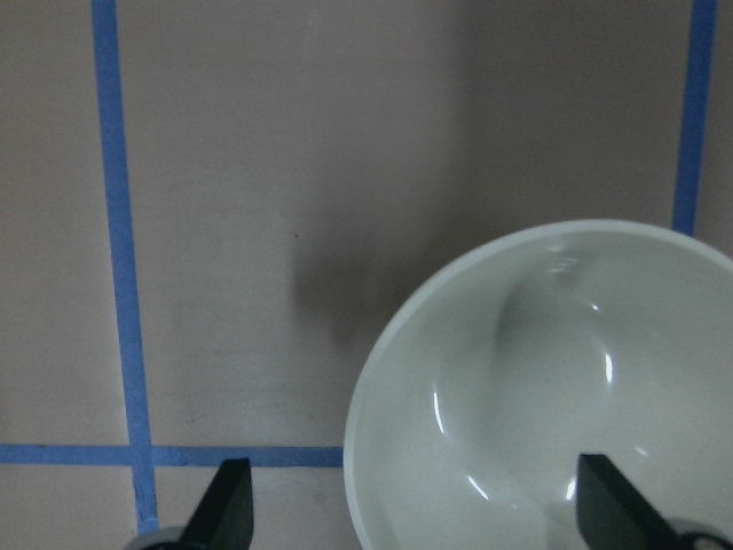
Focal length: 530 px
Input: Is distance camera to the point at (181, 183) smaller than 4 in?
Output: nope
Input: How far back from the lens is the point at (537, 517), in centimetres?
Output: Around 23.2 cm.
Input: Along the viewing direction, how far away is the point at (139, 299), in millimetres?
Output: It's roughly 225 mm from the lens.
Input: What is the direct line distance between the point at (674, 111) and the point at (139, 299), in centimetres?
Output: I'd say 23.2 cm.
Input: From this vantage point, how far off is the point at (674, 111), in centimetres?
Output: 21.1 cm, roughly.
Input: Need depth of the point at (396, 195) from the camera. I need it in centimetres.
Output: About 21.6 cm.
